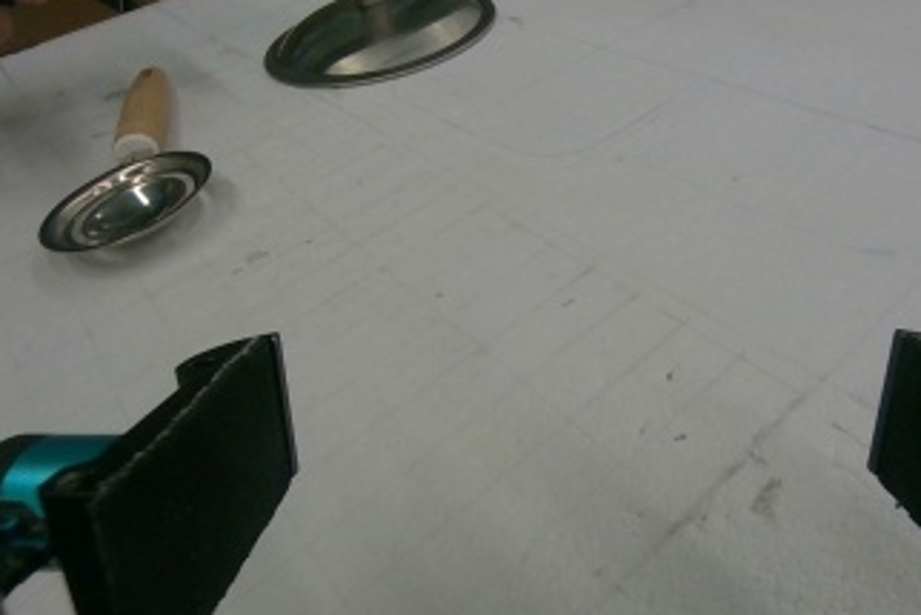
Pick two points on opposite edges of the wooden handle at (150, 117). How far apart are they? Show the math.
True size ≈ 2.4 cm
Opposite edges: (121, 110), (168, 121)
Size in the image = √((168 − 121)² + (121 − 110)²) = 48 px
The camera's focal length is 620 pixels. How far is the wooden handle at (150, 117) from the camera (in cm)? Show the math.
Depth = focal length × true size / size in the image = 620 × 2.4 / 48 = 31.0 cm
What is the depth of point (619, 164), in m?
0.25
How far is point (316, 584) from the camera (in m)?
0.14
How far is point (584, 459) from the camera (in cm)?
15.9
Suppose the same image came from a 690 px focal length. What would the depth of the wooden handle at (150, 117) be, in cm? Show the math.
Depth = focal length × true size / size in the image = 690 × 2.4 / 48 = 34.5 cm
